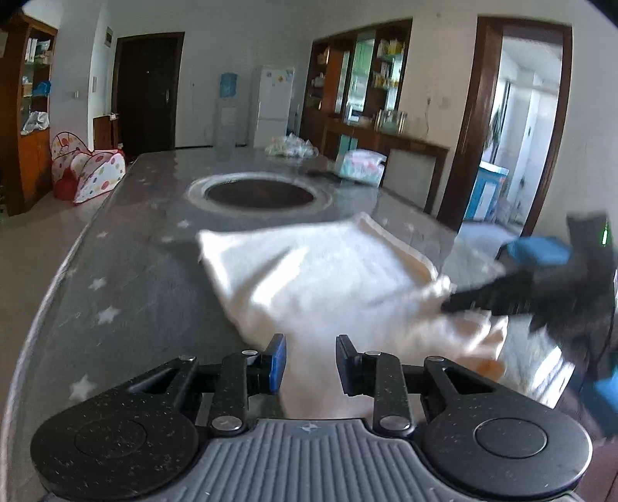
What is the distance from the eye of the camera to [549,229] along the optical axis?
135.7cm

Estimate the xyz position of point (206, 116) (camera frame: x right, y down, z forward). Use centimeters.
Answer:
(-160.0, -235.7, 370.0)

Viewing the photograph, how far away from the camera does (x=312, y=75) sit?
12.589ft

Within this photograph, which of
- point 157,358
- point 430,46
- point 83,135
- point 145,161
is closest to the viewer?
point 157,358

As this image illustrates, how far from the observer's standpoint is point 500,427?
5.0 cm

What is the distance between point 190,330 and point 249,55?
463.6cm

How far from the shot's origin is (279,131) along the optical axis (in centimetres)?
389.7

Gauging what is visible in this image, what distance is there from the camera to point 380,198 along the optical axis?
678mm

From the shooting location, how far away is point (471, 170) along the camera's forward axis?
6.733ft

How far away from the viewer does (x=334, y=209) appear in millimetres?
555

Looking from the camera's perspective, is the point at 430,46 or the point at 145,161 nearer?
the point at 145,161

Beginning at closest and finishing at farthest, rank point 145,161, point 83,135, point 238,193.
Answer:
point 238,193 < point 145,161 < point 83,135

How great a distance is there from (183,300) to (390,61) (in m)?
3.496

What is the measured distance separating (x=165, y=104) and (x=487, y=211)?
4677 mm

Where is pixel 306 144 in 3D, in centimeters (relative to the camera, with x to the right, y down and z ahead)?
(-1.8, -53.0, 111.7)

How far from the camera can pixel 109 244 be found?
33.8 centimetres

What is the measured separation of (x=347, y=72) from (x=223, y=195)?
4154 mm

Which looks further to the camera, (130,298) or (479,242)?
(479,242)

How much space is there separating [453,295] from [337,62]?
4457mm

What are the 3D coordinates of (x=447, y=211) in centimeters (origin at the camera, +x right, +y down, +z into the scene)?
(117.7, -51.4, 223.5)

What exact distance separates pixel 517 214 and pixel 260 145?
3.909 meters

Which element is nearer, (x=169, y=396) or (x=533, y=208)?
(x=169, y=396)

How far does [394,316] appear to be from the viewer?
0.285 metres
